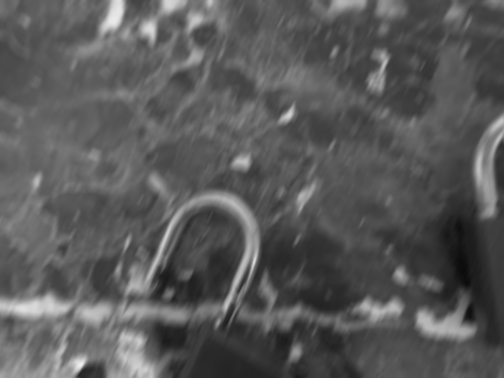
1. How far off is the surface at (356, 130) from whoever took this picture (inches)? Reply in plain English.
The surface at (356, 130) sits 4.8 inches from the camera.
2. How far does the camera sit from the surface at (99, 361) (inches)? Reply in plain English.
From where the picture was taken, the surface at (99, 361) is about 4.9 inches away.
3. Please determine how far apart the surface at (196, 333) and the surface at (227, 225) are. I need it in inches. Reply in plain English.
A straight line from the surface at (196, 333) to the surface at (227, 225) would be 1.4 inches long.
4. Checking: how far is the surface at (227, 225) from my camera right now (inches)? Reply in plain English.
From the viewpoint of this photo, the surface at (227, 225) is 4.8 inches away.
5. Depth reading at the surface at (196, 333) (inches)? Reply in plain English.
The surface at (196, 333) is at a depth of 4.9 inches.
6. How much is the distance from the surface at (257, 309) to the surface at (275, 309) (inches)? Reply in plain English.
Taking depth into account, the surface at (257, 309) and the surface at (275, 309) are 0.2 inches apart.
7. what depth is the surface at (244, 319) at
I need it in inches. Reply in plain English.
The distance from the camera to the surface at (244, 319) is 4.9 inches.
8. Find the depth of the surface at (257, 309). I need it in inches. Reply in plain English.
The distance from the camera to the surface at (257, 309) is 4.9 inches.
